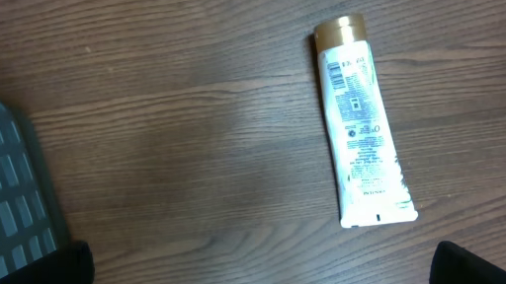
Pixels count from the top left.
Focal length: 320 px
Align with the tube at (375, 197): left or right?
Right.

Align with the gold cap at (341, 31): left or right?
Right.

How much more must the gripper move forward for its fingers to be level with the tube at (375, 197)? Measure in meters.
Roughly 0.194 meters.

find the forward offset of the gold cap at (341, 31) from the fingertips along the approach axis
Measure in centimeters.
Roughly 23.9 centimeters.

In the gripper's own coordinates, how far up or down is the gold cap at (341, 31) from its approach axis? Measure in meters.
0.038 meters up.

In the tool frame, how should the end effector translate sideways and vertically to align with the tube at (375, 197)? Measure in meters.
0.119 meters right, then 0.115 meters down.

